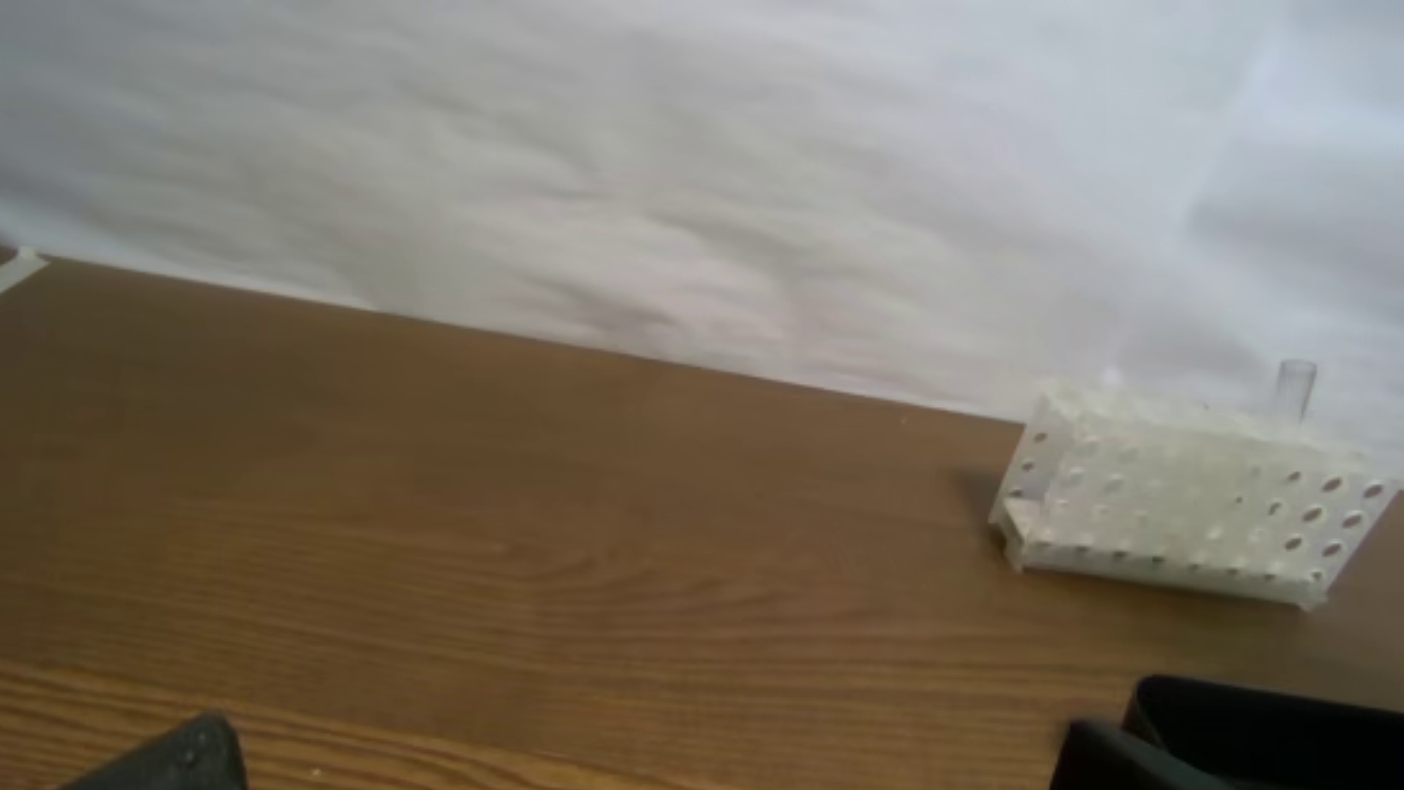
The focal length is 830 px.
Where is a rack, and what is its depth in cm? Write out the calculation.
Pixel: (1187, 501)
Endpoints: (1011, 472), (1374, 523)
Size in the image = √((1374 − 1011)² + (523 − 472)²) = 367 px
Physical size ≈ 18.9 cm
Depth = focal length × physical size ÷ size in the image = 830 × 18.9 ÷ 367 = 42.7 cm
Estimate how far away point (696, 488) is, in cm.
48.7
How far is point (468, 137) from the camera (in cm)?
57.6
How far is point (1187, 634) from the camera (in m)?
0.430
